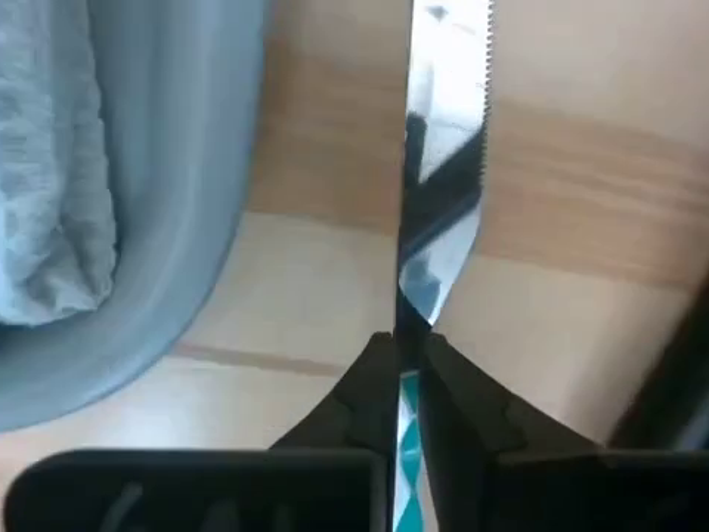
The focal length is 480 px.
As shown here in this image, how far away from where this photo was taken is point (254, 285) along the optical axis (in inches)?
4.58

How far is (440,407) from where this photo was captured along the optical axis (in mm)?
78

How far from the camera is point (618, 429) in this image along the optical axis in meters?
0.158

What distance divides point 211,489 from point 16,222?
75mm

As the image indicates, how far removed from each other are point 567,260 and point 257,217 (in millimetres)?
81

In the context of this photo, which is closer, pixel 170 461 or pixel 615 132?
pixel 170 461

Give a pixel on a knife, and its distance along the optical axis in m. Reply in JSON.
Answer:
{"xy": [445, 178], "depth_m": 0.099}

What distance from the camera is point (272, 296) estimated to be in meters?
0.118

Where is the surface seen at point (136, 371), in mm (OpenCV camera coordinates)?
(-51, 25, 111)

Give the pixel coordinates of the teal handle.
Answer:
(405, 445)

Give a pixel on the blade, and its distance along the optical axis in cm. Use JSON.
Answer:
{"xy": [446, 135], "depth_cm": 9.6}

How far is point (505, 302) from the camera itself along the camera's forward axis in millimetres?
130

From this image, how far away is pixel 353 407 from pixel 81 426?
98 millimetres

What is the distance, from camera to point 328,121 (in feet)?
0.331

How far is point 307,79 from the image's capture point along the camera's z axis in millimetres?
96

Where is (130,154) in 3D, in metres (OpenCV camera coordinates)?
(-0.043, -0.022, 0.093)

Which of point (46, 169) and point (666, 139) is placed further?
point (666, 139)

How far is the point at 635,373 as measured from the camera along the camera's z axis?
0.148 meters

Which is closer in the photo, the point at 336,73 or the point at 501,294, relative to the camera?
the point at 336,73

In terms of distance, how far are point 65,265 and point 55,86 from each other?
0.109 ft
